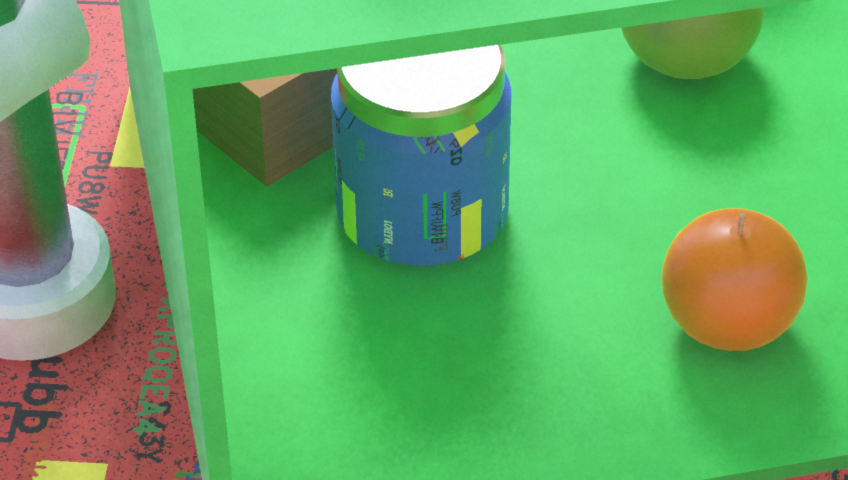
Is the spot at (508, 60) further away from the camera than the jar located at (423, 154)?
(1) Yes
(2) No
Answer:
1
Depth to the spot at (403, 139), please.
(1) 168.8 centimetres
(2) 103.2 centimetres
(3) 38.6 centimetres
(4) 63.1 centimetres
Answer:
2
What is the depth value of the spot at (694, 144)?
(1) 114.6 centimetres
(2) 54.2 centimetres
(3) 25.6 centimetres
Answer:
1
Estimate the real-world distance between the spot at (768, 17) and the jar located at (423, 154).
(1) 198.9 centimetres
(2) 26.5 centimetres
(3) 51.9 centimetres
(4) 101.6 centimetres
Answer:
2
Which is at a greater distance from the camera, the spot at (398, 197) or the spot at (768, 17)?
(1) the spot at (768, 17)
(2) the spot at (398, 197)
Answer:
1
At what distance from the camera does the spot at (633, 235) appear?
(1) 110.2 centimetres
(2) 226.1 centimetres
Answer:
1
Along the viewing direction, how far away is the spot at (383, 75)?
(1) 103.8 centimetres
(2) 67.8 centimetres
Answer:
1
Estimate the real-world distance between the spot at (633, 235) and the spot at (694, 144).
(1) 3.4 centimetres
(2) 1.6 centimetres
(3) 7.1 centimetres
Answer:
3
